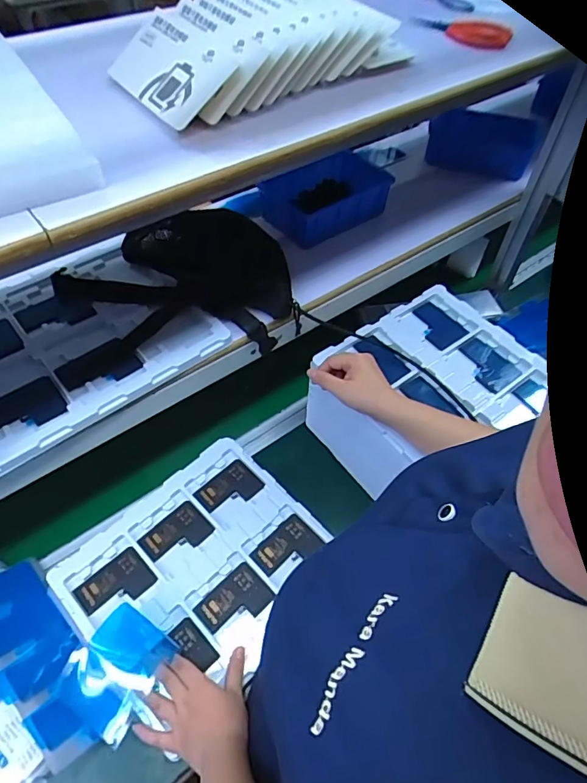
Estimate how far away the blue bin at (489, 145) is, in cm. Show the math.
Edge pixels: (428, 133), (536, 149)
Real span ~ 20.6 cm
Span in the image = sqrt((536 - 428)**2 + (149 - 133)**2) = 109 px
Focal length ~ 470 px
Distance = focal length * real span / span in the image = 470 * 20.6 / 109 = 88.8 cm
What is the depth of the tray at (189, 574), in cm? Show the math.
Edge pixels: (249, 455), (78, 636)
Real span ~ 35.0 cm
Span in the image = sqrt((249 - 78)**2 + (636 - 455)**2) = 249 px
Distance = focal length * real span / span in the image = 470 * 35.0 / 249 = 66.1 cm
